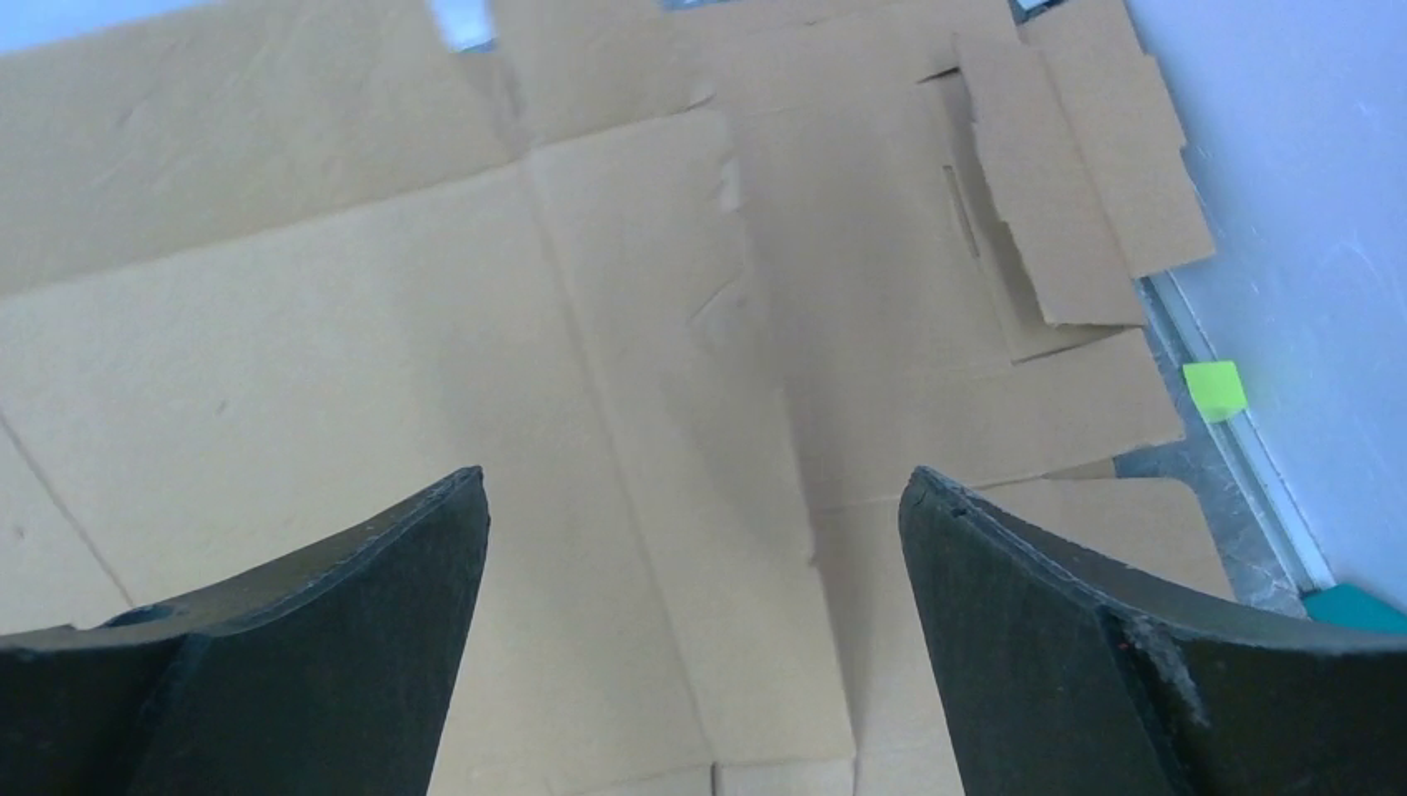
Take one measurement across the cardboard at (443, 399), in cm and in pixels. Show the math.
Actual size ≈ 23.4 cm
Edges: (49, 479), (766, 334)
Size in the image = √((766 - 49)² + (479 - 334)²) = 732 px
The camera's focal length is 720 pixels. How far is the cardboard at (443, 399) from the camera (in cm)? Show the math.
Distance from the camera = focal length · actual size / size in the image = 720 · 23.4 / 732 = 23.0 cm
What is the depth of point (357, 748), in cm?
9.2
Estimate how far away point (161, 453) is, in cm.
22.8
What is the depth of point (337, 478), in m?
0.232
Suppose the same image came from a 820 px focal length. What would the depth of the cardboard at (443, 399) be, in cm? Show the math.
Distance from the camera = focal length · actual size / size in the image = 820 · 23.4 / 732 = 26.2 cm
